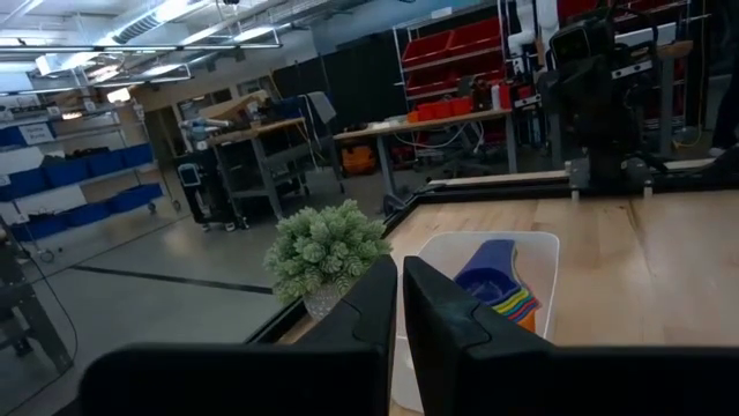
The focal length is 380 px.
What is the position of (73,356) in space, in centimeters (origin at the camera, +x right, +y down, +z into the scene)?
(-178.6, 86.3, 221.0)

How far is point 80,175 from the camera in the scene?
415.6 cm

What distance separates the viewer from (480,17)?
374.3 cm

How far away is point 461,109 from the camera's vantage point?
295.9 centimetres

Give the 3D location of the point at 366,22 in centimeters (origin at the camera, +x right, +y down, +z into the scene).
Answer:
(-6.9, -234.4, 461.1)

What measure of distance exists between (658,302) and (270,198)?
11.393ft

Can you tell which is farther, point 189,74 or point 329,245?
point 189,74

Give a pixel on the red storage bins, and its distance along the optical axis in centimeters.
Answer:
(471, 41), 362.0 centimeters

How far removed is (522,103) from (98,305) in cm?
350.7

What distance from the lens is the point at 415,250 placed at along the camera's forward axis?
0.601 m

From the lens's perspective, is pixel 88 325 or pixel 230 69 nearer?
pixel 88 325

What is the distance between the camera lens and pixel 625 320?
34.7cm

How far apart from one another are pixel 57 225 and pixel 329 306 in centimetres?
491.9

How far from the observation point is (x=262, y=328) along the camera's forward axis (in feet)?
1.427

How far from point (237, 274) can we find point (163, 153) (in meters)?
2.988

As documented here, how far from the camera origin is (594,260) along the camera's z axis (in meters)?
0.457

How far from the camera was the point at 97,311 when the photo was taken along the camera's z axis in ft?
8.971

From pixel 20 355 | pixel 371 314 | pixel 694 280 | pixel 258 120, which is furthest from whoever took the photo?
pixel 258 120
